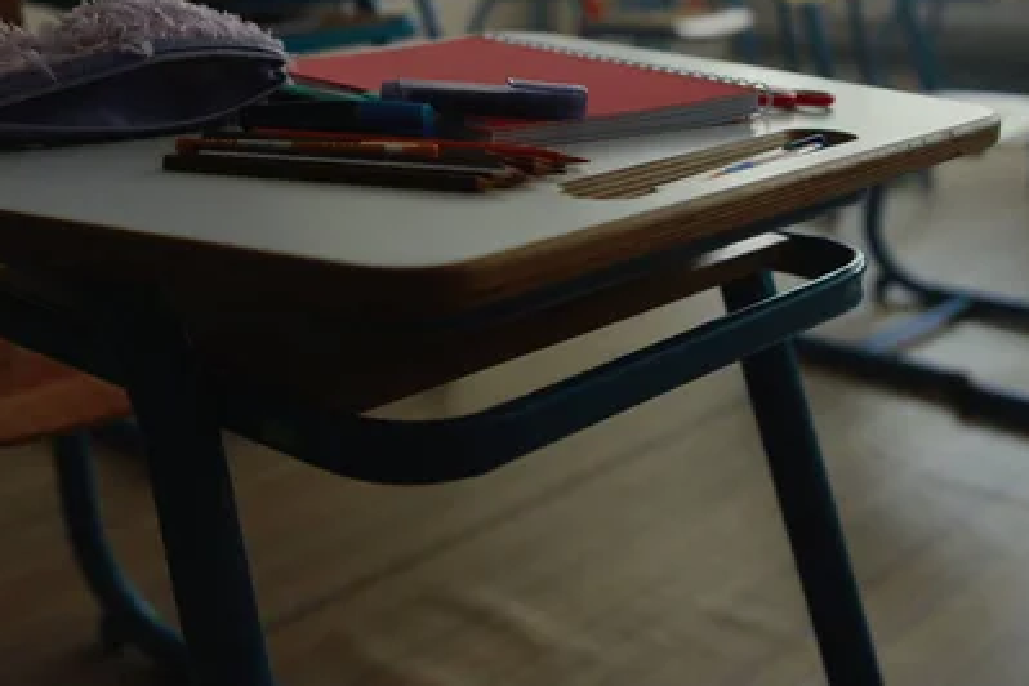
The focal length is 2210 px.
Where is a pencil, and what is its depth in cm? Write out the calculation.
Location: (439, 143)
Opposite edges: (207, 135), (586, 161)
Size in the image = √((586 - 207)² + (161 - 135)²) = 380 px
Physical size ≈ 17.1 cm
Distance from the camera = focal length · physical size / size in the image = 2210 · 17.1 / 380 = 99.5 cm
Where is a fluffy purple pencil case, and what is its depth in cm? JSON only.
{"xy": [86, 76], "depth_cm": 108.9}
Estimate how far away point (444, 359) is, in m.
1.119
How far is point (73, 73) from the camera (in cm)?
108.9
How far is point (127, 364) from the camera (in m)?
1.001
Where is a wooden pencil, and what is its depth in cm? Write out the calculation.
Location: (339, 171)
Opposite edges: (163, 161), (524, 176)
Size in the image = √((524 - 163)² + (176 - 161)²) = 361 px
Physical size ≈ 15.9 cm
Distance from the camera = focal length · physical size / size in the image = 2210 · 15.9 / 361 = 97.3 cm
